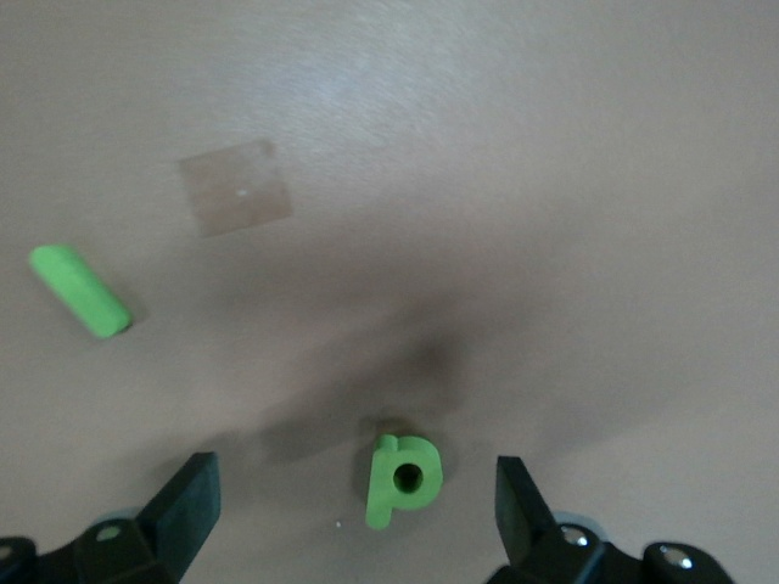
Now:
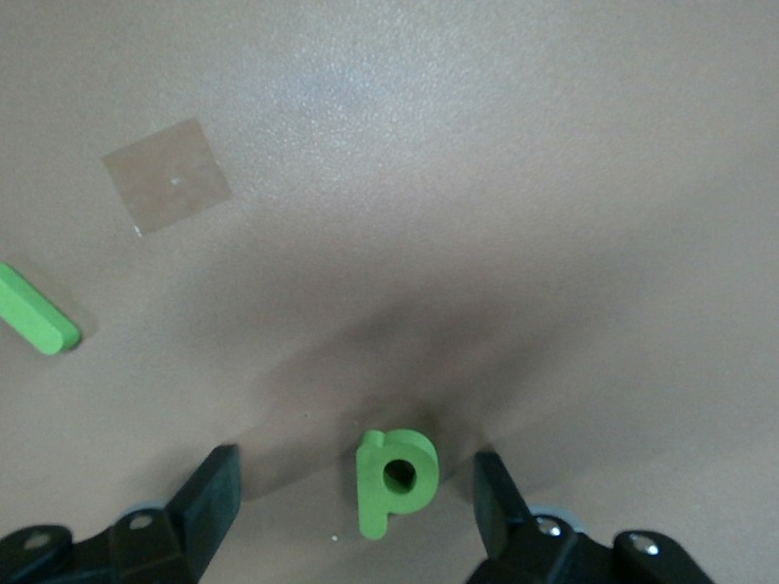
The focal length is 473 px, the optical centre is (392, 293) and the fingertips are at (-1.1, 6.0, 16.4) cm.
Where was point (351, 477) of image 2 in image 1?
[362, 473]
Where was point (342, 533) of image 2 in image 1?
[346, 520]
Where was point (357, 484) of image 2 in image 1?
[369, 483]
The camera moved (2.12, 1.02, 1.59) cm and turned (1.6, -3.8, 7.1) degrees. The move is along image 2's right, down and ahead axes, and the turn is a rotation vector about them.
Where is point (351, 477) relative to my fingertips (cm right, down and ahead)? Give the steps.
Match in image 1: (362, 473)
Lens distortion: small
Corrected for the turn = (362, 473) rotated by (-1.6, 3.8, -7.1) degrees = (417, 489)
Disparity in x = 417 − 351 = 66 px
Pixels from centre = 417 − 392 = 25 px
Depth = (focal length × move right − pixels from centre × move ahead) ÷ disparity = (473 × 2.12 − 25 × 1.59) ÷ 66 = (1002.76 − 39.75) ÷ 66 = 963.01 ÷ 66 = 14.6 cm
Right of the camera = (x − centre x) × depth ÷ focal length = (351 − 392) × 14.6 ÷ 473 = -1.3 cm
Down from the camera = (y − centre y) × depth ÷ focal length = (477 − 293) × 14.6 ÷ 473 = 5.7 cm
Offset = (right, down, depth) − fingertips = (-1.3, 5.7, 14.6) − (-1.1, 6.0, 16.4) = (-0.2, -0.3, -1.8) cm
Would closing now pinch that exact spot? yes
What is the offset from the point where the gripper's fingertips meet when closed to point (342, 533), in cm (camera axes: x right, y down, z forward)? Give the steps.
Match in image 1: (346, 520)
Lens distortion: small
Corrected for the turn = (346, 520) rotated by (-1.6, 3.8, -7.1) degrees = (407, 538)
Disparity in x = 407 − 342 = 65 px
Pixels from centre = 407 − 392 = 15 px
Depth = (focal length × move right − pixels from centre × move ahead) ÷ disparity = (473 × 2.12 − 15 × 1.59) ÷ 65 = (1002.76 − 23.85) ÷ 65 = 978.91 ÷ 65 = 15.1 cm
Right of the camera = (x − centre x) × depth ÷ focal length = (342 − 392) × 15.1 ÷ 473 = -1.6 cm
Down from the camera = (y − centre y) × depth ÷ focal length = (533 − 293) × 15.1 ÷ 473 = 7.7 cm
Offset = (right, down, depth) − fingertips = (-1.6, 7.7, 15.1) − (-1.1, 6.0, 16.4) = (-0.5, 1.7, -1.3) cm
Would closing now pinch that exact spot? maybe
